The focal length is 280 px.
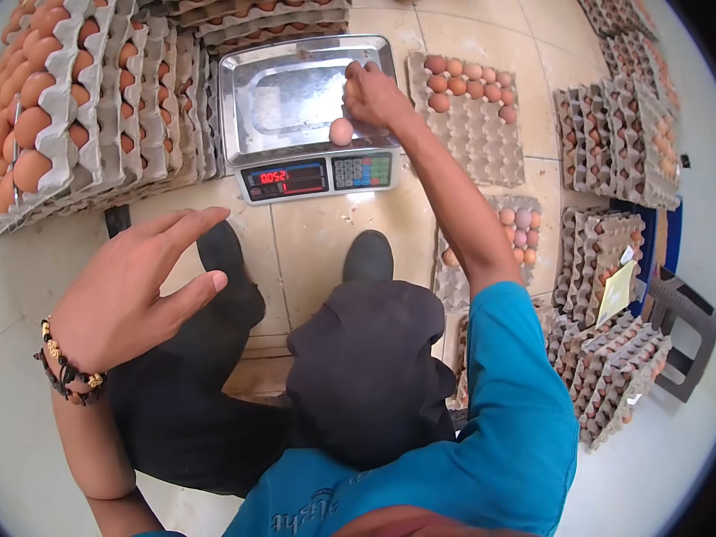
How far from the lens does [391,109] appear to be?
1.126 feet

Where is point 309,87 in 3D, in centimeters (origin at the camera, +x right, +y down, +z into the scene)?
(-8.1, -32.6, 41.3)

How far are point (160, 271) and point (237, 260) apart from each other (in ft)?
1.350

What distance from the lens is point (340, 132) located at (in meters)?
0.423

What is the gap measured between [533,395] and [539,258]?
66.5cm

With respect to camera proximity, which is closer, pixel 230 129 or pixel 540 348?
pixel 540 348

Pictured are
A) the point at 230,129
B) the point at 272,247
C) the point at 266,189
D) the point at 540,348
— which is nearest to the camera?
the point at 540,348

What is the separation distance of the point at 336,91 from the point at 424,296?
0.401 meters

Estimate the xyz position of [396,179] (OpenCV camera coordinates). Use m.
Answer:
(0.082, -0.184, 0.551)

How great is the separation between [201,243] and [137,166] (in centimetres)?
30.5

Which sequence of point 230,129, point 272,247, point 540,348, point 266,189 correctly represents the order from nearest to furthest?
1. point 540,348
2. point 230,129
3. point 266,189
4. point 272,247

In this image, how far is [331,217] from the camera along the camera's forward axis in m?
0.593

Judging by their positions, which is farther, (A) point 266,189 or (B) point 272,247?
(B) point 272,247

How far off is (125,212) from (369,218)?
2.057 feet

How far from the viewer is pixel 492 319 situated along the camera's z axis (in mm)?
252

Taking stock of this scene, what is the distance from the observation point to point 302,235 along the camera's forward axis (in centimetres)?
59.7

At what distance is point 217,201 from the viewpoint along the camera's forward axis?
54.7 centimetres

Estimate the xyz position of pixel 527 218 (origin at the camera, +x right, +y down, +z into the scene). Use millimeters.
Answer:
(425, -120, 585)

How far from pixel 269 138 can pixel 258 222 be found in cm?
20.3

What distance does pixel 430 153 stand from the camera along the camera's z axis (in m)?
0.333

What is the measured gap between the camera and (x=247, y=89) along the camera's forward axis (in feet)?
1.309

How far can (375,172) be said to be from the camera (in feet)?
1.719
